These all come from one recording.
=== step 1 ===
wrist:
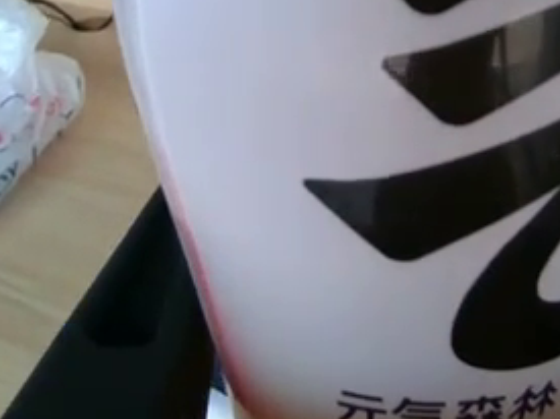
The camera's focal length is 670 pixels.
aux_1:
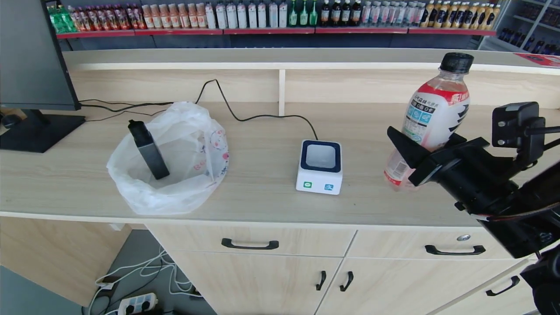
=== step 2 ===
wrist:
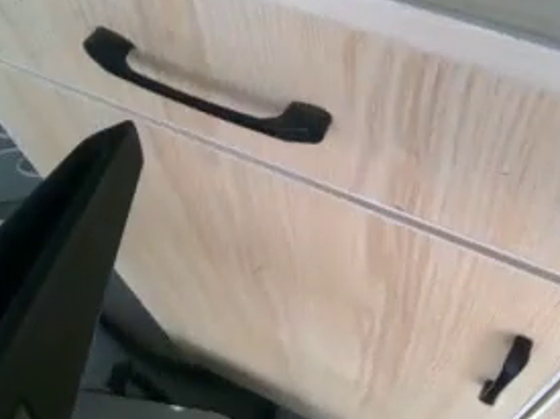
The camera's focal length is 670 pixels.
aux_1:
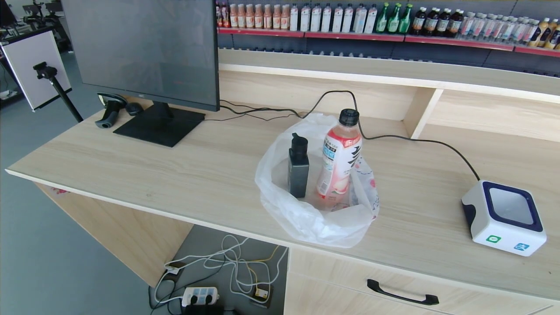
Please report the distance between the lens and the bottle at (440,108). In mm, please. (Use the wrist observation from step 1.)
It's about 55 mm away.
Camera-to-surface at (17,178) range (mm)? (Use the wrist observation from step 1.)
Approximately 450 mm.
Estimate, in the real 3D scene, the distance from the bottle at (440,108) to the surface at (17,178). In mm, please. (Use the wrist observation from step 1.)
roughly 435 mm
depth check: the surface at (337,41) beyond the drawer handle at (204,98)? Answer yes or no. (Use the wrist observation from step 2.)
no
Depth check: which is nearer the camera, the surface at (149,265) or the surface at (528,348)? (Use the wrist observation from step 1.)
The surface at (528,348) sits closer.
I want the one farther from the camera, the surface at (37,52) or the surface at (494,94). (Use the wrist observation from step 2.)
The surface at (37,52) is more distant.
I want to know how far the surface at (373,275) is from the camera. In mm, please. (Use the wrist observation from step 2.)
The depth is 423 mm.
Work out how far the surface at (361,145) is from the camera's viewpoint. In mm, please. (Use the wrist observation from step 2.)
It's about 300 mm away.
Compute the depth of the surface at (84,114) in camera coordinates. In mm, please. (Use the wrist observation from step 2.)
411 mm, roughly.
